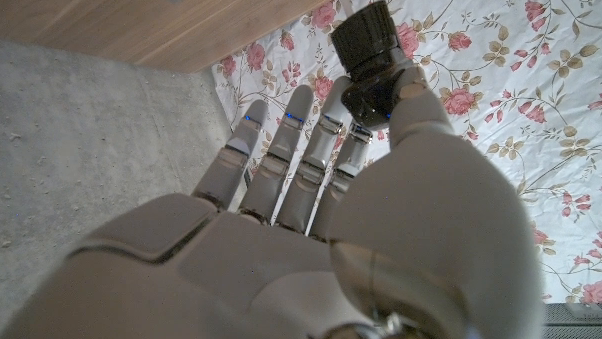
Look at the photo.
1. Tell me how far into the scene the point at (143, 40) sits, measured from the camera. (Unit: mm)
453 millimetres
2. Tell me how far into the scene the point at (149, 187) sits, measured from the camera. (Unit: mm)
504 millimetres
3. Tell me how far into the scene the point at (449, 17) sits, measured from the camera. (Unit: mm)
476 millimetres
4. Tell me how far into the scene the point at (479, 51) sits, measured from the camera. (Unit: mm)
474 millimetres
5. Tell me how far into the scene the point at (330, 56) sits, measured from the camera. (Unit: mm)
572 millimetres
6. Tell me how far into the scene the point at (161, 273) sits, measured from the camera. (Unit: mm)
52 millimetres
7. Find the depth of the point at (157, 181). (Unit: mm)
523 millimetres
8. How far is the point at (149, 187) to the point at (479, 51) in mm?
771 millimetres
